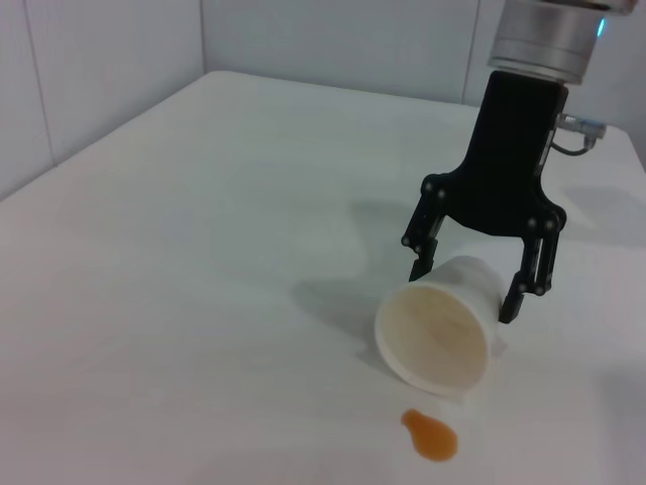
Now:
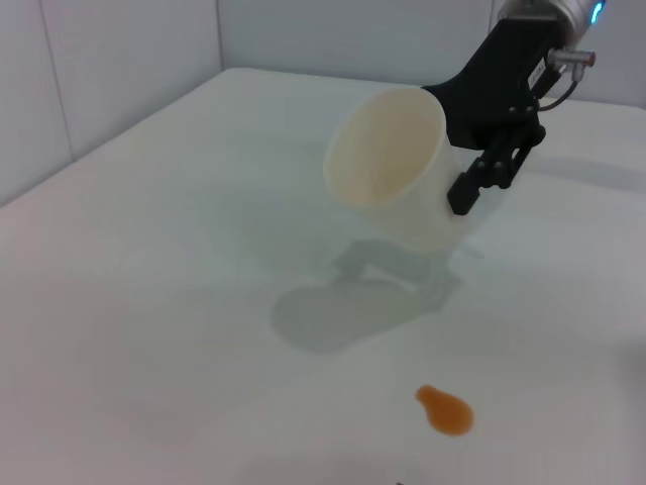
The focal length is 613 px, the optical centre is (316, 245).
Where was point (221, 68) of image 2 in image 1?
[204, 70]
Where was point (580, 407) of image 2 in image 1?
[560, 434]
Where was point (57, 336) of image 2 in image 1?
[39, 353]
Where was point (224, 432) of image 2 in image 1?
[211, 457]
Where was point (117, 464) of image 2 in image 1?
out of view
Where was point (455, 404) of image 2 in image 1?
[439, 429]
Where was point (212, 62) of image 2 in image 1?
[195, 63]
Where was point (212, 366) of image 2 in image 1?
[198, 386]
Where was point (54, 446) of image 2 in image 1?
[38, 469]
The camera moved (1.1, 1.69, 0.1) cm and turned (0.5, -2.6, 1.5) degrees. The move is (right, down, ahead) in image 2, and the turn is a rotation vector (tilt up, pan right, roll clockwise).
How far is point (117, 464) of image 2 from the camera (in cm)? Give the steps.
In image 1: out of view, so can't triangulate
Estimated depth ≈ 31.1 cm
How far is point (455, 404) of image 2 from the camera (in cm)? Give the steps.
In image 1: (439, 429)
Lens distortion: small
With the camera's turn undone = (439, 429) rotated by (-0.5, 2.6, -1.5) degrees = (474, 433)
Shift in y = 433 - 404 = 29 px
Pixels from centre = 433 - 245 = 188 px
Depth = (focal length × move down - pixels from centre × move ahead) / shift = (613 × 1.69 - 188 × 0.1) / 29 = (1035.97 - 18.8) / 29 = 1017.17 / 29 = 35.1 cm
